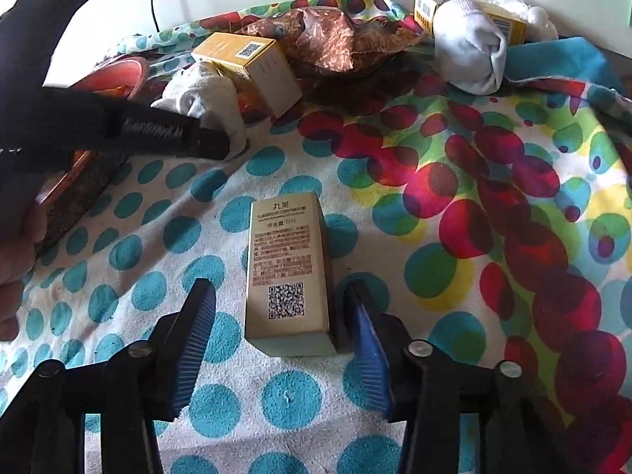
Which is more close to camera, the beige box at [288, 277] or the white sock at [209, 98]? Answer in a sentence.
That would be the beige box.

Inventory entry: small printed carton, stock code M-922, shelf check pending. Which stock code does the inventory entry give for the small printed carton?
The stock code given is M-922.

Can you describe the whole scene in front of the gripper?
A small upright box with printed text stands between two black gripper jaws on a colourful cloth covered in dots. Behind it are more small boxes, bundled whitish fabric items and a crinkled, shiny brown package. A reddish container sits at the left, partly hidden by a dark piece of equipment.

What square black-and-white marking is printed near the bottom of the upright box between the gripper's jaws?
A QR code

I need the length of the beige box at [288, 277]. Answer in a sentence.
It's about 65 millimeters long.

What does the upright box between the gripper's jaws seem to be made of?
Cardboard or stiff paper

